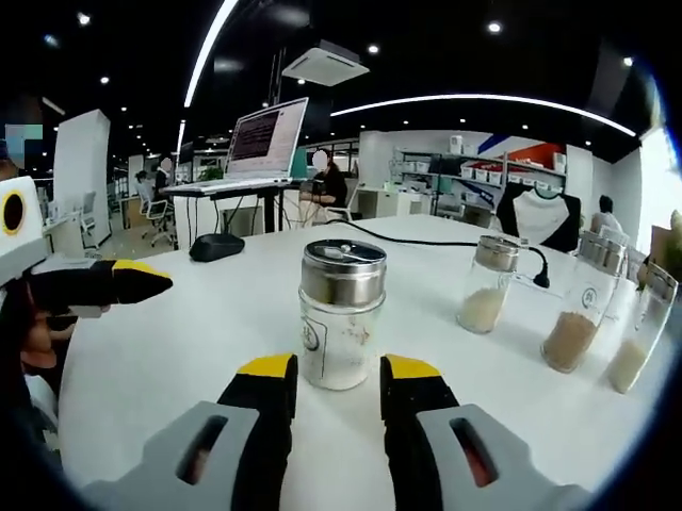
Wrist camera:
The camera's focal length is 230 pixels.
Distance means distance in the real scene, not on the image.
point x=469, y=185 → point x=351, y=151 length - 2.95 m
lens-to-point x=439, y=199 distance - 3.61 m
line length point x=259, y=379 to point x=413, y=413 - 0.06 m
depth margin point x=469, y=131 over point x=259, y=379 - 3.95 m
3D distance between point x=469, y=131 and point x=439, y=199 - 2.34 m
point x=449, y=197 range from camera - 3.52 m
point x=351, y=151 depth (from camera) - 5.17 m
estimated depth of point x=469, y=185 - 4.23 m
